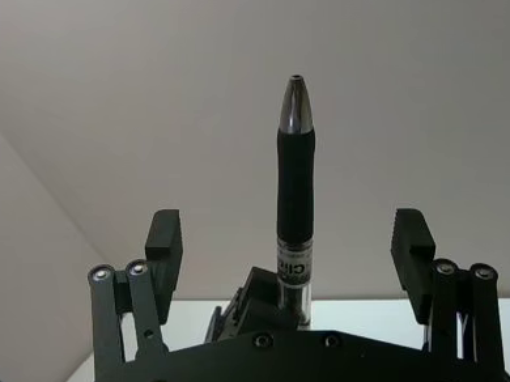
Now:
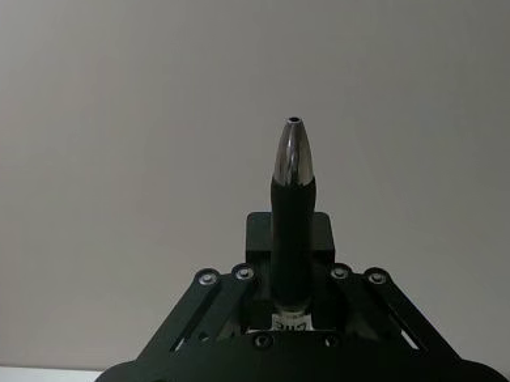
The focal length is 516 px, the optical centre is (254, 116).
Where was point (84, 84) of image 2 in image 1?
[225, 32]
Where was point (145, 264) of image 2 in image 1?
hidden
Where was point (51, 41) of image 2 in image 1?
out of view
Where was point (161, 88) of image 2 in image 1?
[305, 27]
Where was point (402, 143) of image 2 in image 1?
out of view
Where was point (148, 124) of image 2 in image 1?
[292, 65]
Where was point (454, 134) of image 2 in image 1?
out of view
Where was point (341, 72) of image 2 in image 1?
out of view
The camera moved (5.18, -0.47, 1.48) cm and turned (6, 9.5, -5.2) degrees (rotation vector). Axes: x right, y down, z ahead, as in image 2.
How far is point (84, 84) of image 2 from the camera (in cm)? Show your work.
Match in image 1: (225, 32)
Lens distortion: small
With the camera's turn undone = (225, 32) rotated by (-6, -9.5, 5.2) degrees = (144, 79)
Shift in x = 144 - 84 = 60 px
Pixels from centre = 144 - 254 = -110 px
Depth = (focal length · move right - pixels from centre · move ahead) / shift = (516 · 5.18 - (-110) · 1.48) / 60 = (2672.88 - (-162.8)) / 60 = 2835.68 / 60 = 47.3 cm
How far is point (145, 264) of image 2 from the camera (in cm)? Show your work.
Match in image 1: hidden, so can't triangulate
Depth ≈ 53.8 cm
